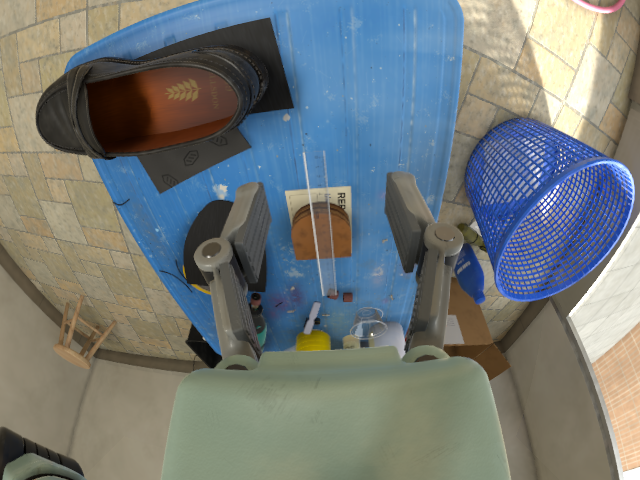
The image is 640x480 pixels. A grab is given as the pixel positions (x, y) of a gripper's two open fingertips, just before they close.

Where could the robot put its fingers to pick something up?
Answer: [[283, 230], [358, 225]]

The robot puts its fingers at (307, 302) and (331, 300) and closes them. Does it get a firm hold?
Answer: No

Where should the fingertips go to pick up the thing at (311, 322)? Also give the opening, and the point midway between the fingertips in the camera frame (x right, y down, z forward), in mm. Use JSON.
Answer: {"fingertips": [[301, 313], [322, 316]], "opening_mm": 34, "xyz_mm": [-13, 123, 462]}

